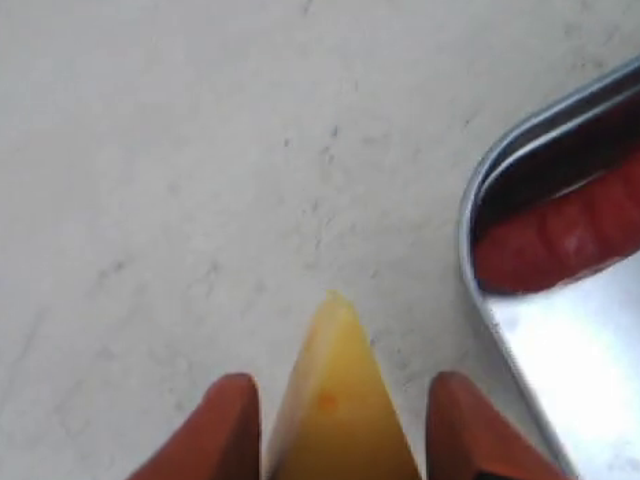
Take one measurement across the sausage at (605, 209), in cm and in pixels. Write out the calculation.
Physical span ≈ 2.7 cm
Edge pixels: (589, 181), (631, 255)
Apparent span = √((631 − 589)² + (255 − 181)²) = 85 px
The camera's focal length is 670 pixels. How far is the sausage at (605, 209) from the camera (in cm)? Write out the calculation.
Depth = focal length × physical span ÷ apparent span = 670 × 2.7 ÷ 85 = 21.3 cm
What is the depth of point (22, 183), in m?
0.237
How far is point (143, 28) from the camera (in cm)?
24.7
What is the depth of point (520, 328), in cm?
23.2
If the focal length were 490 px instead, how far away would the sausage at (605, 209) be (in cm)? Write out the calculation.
Depth = focal length × physical span ÷ apparent span = 490 × 2.7 ÷ 85 = 15.6 cm
